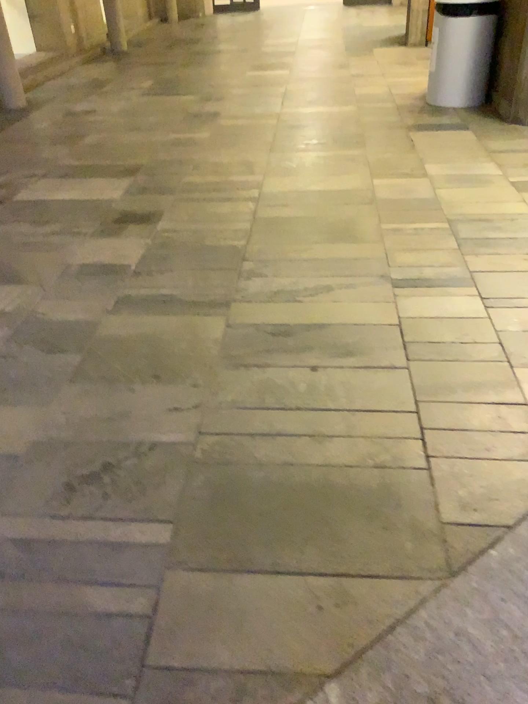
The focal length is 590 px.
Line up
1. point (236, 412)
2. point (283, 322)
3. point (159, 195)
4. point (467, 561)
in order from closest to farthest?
point (467, 561) < point (236, 412) < point (283, 322) < point (159, 195)

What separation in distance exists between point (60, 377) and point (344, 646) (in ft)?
3.86

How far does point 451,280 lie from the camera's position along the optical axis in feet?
7.40

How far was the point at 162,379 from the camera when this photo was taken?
5.92ft

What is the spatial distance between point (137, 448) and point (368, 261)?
130cm

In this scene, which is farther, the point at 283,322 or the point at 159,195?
the point at 159,195

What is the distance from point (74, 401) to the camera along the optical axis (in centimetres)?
174

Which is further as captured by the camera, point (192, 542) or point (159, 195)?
point (159, 195)

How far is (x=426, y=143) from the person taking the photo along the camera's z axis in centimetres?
377

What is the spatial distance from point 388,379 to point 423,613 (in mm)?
742

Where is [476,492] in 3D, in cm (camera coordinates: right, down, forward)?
(50, 35, 138)

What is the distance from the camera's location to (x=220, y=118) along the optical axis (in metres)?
4.63

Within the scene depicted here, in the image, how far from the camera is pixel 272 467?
1.48 meters

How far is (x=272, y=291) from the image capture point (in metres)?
2.23

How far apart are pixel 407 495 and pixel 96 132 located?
400 centimetres

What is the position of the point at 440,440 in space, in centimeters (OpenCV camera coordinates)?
(46, 25, 153)

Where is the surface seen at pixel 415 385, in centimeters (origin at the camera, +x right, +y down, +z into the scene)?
(45, 12, 173)

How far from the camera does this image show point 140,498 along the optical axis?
1.42 meters

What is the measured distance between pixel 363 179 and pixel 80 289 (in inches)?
67.9

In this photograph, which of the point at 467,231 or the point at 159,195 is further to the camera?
the point at 159,195

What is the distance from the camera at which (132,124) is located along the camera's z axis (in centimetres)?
464

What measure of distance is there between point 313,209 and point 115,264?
1.02 meters

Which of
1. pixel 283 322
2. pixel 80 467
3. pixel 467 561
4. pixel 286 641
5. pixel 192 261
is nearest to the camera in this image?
pixel 286 641
